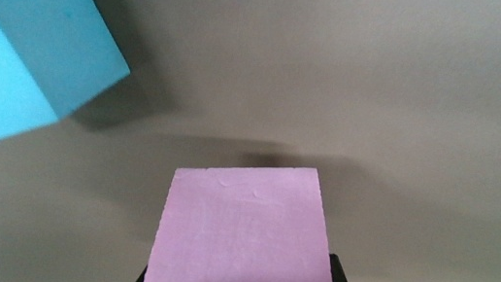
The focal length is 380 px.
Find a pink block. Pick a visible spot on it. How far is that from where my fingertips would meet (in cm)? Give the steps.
Where the fingertips would meet: at (245, 268), depth ~ 16.4 cm
Pink block: at (239, 266), depth ~ 12.5 cm
Forward = object depth - fingertip depth = 12.5 - 16.4 = -3.9 cm
Right of the fingertips ~ 0.0 cm
Down from the fingertips ~ -1.5 cm
Distance = sqrt(forward**2 + right**2 + down**2) = sqrt((-3.9)**2 + 0.0**2 + (-1.5)**2) = 4.2 cm
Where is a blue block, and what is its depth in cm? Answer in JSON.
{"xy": [38, 52], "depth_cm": 13.3}
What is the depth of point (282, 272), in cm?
12.2
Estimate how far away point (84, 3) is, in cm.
16.7
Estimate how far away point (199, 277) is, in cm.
12.2
